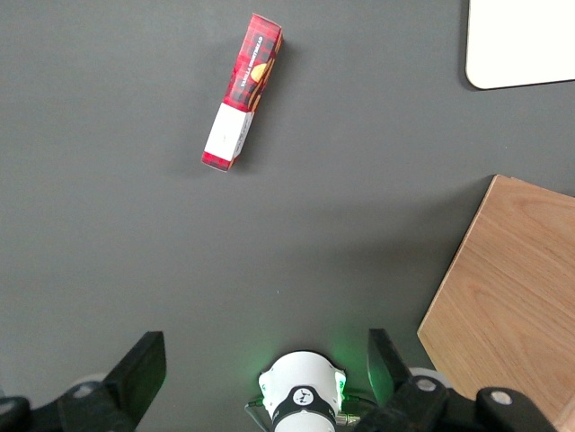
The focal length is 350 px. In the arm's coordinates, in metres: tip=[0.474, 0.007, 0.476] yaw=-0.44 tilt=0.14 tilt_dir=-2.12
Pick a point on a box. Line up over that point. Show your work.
Box: pixel (262, 40)
Spot straight below the gripper: (285, 169)
Offset right in the picture ≈ -0.026 m
Offset up in the picture ≈ 0.188 m
Picture right, in the arm's axes = (cos(yaw), sin(yaw)) = (cos(-0.44), sin(-0.44)) = (0.905, -0.426)
Picture up, in the arm's axes = (-sin(yaw), cos(yaw)) = (0.426, 0.905)
Move = offset right × picture right + offset up × picture up = -0.026 × (0.905, -0.426) + 0.188 × (0.426, 0.905) = (0.057, 0.181) m
Goal = tip + move = (0.474, 0.007) + (0.057, 0.181) = (0.531, 0.188) m
Distance to move = √(0.057² + 0.181²) = 0.190 m
Already lined up (within 0.02 m)? 0.190 ≥ 0.02, so no
